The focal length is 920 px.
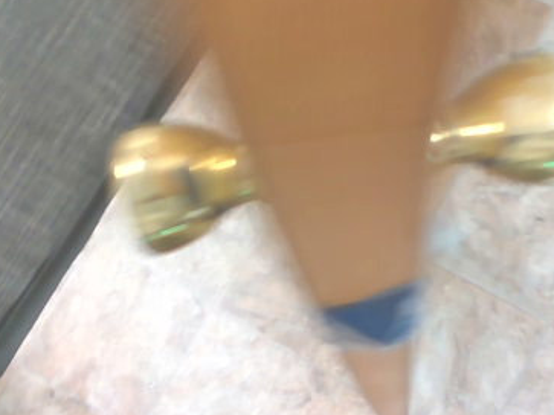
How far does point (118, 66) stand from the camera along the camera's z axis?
52.04 inches

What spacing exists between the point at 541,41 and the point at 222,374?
624 millimetres

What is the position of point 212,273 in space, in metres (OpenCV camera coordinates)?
(-0.086, 0.089, 1.238)

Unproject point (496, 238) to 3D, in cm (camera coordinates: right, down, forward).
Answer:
(28.7, 4.1, 121.0)

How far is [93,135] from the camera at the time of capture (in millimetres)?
1301

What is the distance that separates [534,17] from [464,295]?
1.305 feet

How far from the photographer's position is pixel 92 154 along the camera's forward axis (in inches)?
50.99

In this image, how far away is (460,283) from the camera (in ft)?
3.940

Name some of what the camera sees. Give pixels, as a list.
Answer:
- knob (174,182)

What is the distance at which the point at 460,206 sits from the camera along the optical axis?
1.225m

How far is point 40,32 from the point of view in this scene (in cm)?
134.6

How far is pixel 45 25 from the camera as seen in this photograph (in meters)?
1.348

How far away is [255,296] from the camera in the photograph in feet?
4.016

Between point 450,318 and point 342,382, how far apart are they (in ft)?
0.534

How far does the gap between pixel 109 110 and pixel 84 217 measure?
15.6cm
